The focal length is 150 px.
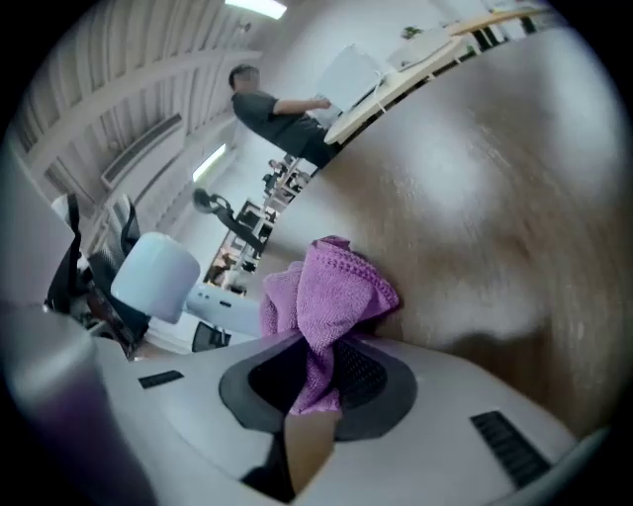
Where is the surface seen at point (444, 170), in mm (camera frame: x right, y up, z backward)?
(104, 73, -94)

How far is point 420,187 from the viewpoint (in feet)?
0.364

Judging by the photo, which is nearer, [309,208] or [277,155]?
[309,208]

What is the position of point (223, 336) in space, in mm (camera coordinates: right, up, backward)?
(-1064, -864, -1348)

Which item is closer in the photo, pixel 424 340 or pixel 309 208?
pixel 424 340

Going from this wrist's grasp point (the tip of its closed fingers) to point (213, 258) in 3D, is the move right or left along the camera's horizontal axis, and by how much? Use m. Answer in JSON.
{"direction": "left", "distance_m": 2.606}

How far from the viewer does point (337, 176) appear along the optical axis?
0.915 feet

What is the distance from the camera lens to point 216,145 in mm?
2649

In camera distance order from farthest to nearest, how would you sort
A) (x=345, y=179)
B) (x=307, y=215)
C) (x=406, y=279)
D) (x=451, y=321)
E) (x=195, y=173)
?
(x=195, y=173), (x=307, y=215), (x=345, y=179), (x=406, y=279), (x=451, y=321)

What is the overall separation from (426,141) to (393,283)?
6.28 inches

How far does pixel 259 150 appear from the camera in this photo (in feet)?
10.775

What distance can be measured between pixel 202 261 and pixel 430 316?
4.136 metres

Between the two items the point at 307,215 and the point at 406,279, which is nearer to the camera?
the point at 406,279

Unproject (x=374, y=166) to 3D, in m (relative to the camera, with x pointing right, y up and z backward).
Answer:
(0.076, 0.129, -0.186)

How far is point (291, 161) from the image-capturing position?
2.444m

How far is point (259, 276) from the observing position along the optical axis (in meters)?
0.458

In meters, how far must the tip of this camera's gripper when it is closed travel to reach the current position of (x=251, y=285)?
0.475

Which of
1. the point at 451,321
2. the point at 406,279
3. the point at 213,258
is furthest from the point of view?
the point at 213,258

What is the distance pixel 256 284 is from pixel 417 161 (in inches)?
19.10

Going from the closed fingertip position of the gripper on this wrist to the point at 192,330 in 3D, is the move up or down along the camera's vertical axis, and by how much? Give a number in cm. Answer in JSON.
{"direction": "down", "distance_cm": 166.1}

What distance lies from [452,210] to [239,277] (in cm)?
288.8

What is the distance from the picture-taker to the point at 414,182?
0.118 meters

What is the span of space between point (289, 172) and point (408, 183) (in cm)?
280.7

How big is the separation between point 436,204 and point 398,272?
6.1 centimetres

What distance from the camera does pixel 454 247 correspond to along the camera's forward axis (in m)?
0.073

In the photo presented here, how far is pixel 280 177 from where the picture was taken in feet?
9.668

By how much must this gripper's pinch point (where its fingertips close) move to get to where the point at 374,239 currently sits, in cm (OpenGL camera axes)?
(5.7, 7.0, -2.9)
